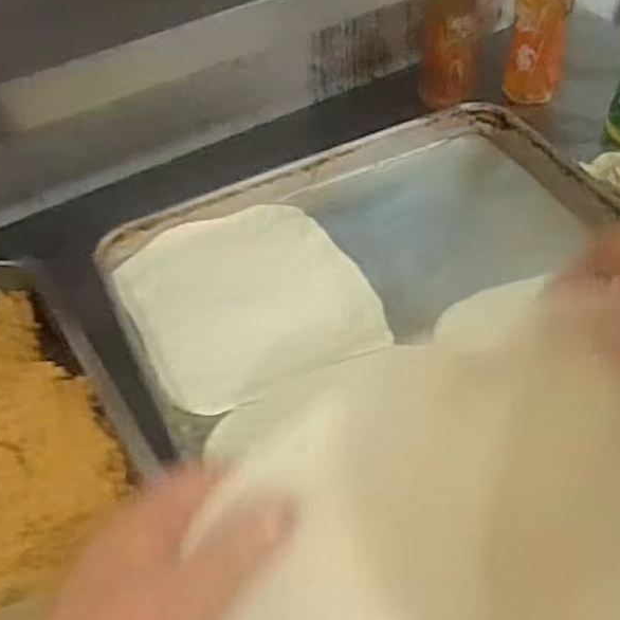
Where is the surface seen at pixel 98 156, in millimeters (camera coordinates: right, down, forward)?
(-265, -195, 1001)

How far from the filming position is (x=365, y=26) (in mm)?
1065

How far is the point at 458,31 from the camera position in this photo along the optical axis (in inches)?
36.05

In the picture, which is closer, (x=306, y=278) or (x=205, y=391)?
(x=205, y=391)

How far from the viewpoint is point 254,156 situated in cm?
107.1

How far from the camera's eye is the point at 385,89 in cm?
103.8

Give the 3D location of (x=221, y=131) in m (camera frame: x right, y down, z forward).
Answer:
(-0.117, -0.238, 1.051)

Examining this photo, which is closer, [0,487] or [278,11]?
[0,487]

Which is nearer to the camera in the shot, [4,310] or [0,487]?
[0,487]

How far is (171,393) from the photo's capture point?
0.56m

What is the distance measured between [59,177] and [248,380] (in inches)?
20.90

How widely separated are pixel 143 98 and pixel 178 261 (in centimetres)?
41.6

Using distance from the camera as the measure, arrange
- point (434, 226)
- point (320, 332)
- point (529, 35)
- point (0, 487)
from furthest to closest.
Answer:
1. point (529, 35)
2. point (434, 226)
3. point (320, 332)
4. point (0, 487)

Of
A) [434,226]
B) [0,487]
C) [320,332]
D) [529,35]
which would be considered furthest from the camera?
[529,35]

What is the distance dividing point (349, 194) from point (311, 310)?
0.14m

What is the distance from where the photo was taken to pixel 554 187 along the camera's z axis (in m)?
0.69

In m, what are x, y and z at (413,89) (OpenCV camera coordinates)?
(0.138, -0.294, 1.035)

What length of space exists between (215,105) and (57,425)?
0.58 meters

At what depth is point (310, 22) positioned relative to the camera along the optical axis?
3.284 ft

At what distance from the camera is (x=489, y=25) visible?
971mm

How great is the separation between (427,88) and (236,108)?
9.96 inches

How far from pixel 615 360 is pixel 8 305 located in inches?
19.71

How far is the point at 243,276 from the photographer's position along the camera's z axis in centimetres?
64.2
